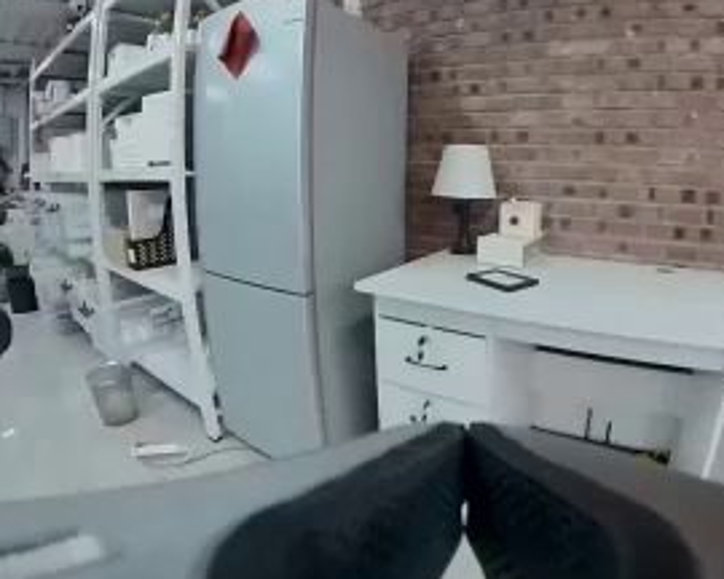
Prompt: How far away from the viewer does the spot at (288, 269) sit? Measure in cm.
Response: 115.7

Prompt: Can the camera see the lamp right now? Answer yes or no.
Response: Yes

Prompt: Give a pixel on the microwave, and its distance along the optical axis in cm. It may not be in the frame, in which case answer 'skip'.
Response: skip

